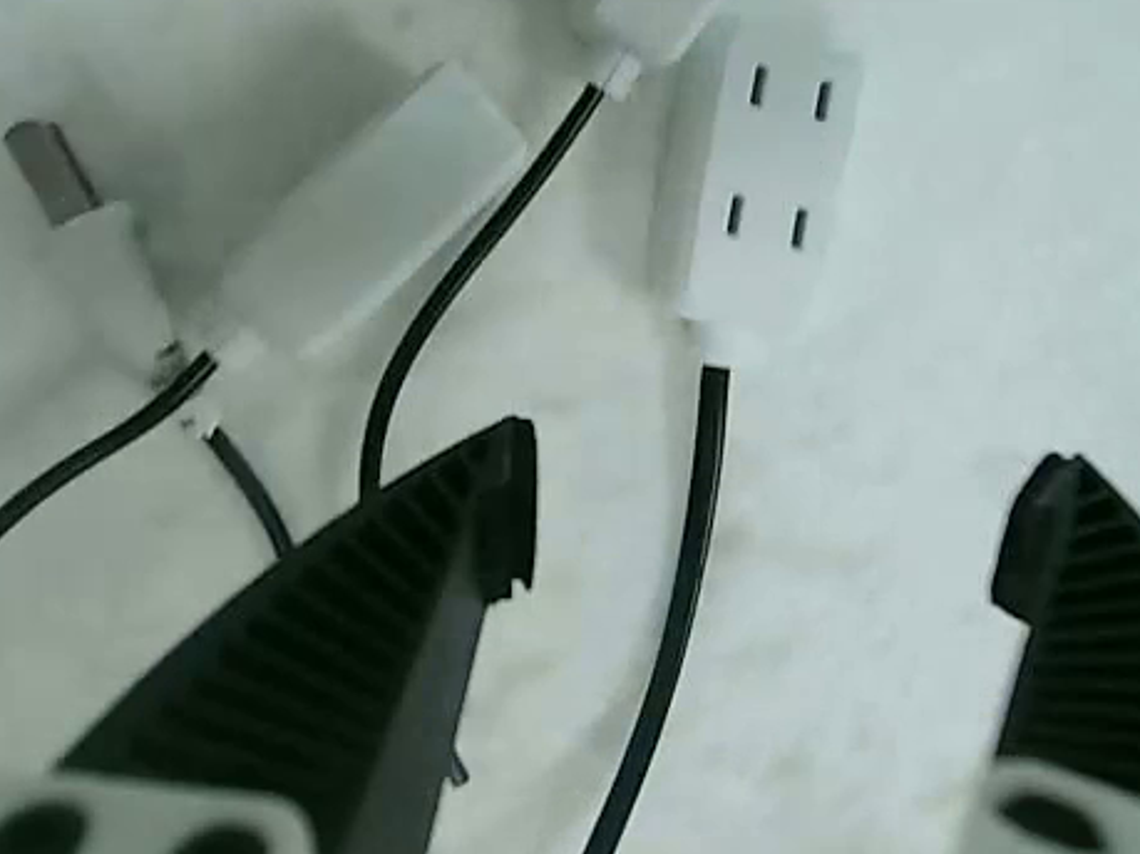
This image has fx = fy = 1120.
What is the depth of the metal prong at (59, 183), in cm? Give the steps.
True size ≈ 1.8 cm
Edges: (24, 123), (79, 218)
Apparent size = √((79 − 24)² + (218 − 123)²) = 110 px
Distance from the camera = focal length × true size ÷ apparent size = 1120 × 1.8 ÷ 110 = 18.3 cm
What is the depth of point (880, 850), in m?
0.23
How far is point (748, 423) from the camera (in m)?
0.23
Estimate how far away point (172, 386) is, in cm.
19.6
